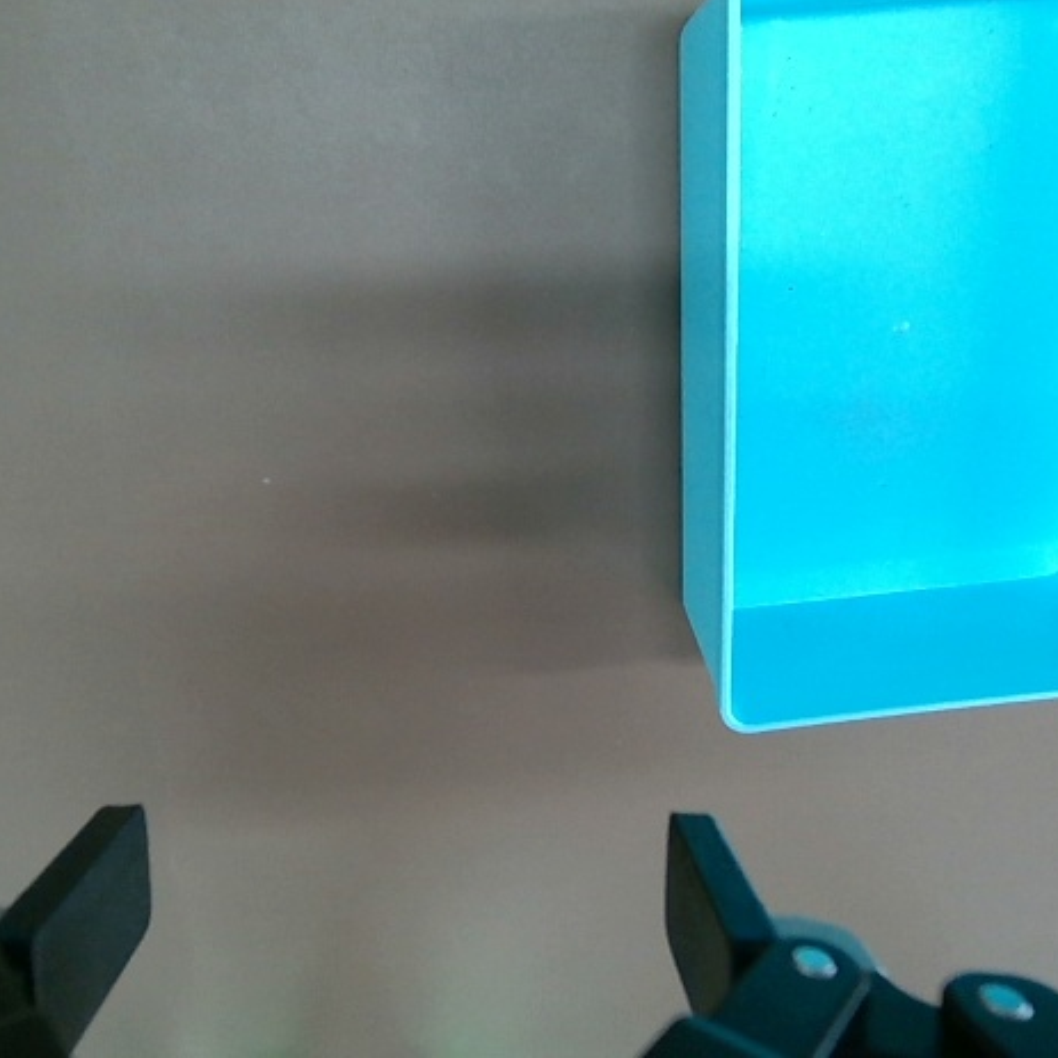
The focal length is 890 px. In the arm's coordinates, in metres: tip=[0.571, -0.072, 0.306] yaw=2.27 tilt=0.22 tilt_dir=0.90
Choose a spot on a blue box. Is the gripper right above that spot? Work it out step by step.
Blue box: pixel (942, 156)
Going straight down, the gripper lands at: (419, 433)
Offset right in the picture ≈ 0.255 m
Offset up in the picture ≈ 0.133 m
Picture right, in the arm's axes = (cos(yaw), sin(yaw)) = (cos(2.27), sin(2.27)) = (-0.644, 0.765)
Picture up, in the arm's axes = (-sin(yaw), cos(yaw)) = (-0.765, -0.644)
Move = offset right × picture right + offset up × picture up = 0.255 × (-0.644, 0.765) + 0.133 × (-0.765, -0.644) = (-0.266, 0.109) m
Target = tip + move = (0.571, -0.072) + (-0.266, 0.109) = (0.305, 0.037) m
Length of the move = √((-0.266)² + 0.109²) = 0.287 m
Lined up (within 0.02 m)? 0.287 ≥ 0.02, so no
